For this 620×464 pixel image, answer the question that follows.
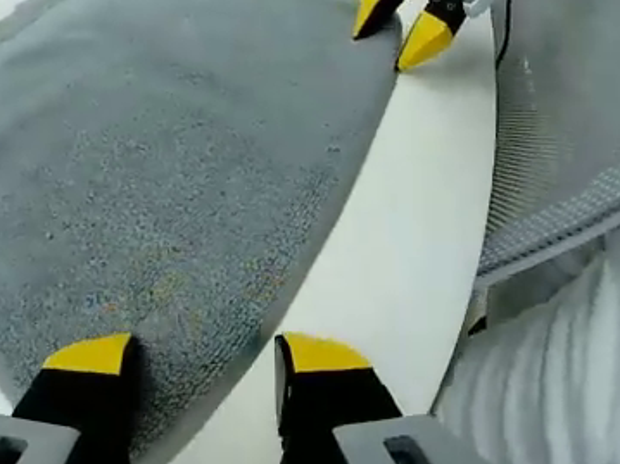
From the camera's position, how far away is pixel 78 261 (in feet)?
0.426

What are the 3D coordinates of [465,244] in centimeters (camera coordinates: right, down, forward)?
(7.8, 0.8, 17.0)

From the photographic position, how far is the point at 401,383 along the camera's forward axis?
0.132 meters

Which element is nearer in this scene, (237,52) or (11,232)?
(11,232)

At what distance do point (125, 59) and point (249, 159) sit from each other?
0.410 ft

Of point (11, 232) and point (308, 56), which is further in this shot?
point (308, 56)

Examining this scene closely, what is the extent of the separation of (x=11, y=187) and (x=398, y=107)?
228 mm

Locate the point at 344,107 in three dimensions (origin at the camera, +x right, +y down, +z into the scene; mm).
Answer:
(22, -71, 206)

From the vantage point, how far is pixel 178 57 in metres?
0.210

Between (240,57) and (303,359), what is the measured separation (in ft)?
0.638

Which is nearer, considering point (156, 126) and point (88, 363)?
point (88, 363)

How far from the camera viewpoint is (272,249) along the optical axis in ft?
0.497

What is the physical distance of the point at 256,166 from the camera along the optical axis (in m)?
0.172

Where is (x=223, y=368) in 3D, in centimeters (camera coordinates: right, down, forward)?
(-2.8, 5.0, 12.3)

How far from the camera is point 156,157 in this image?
165 mm

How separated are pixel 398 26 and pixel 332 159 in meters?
0.182

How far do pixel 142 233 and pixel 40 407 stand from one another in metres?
0.096

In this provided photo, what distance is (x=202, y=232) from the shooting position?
0.491 ft

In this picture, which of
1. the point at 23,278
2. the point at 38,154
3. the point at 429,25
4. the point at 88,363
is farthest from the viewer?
the point at 429,25

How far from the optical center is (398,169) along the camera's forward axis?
18.8 centimetres

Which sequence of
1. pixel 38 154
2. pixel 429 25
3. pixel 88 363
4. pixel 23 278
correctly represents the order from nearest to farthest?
pixel 88 363 → pixel 23 278 → pixel 38 154 → pixel 429 25

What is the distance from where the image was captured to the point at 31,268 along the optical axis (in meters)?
0.122

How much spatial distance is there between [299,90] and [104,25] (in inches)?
6.88
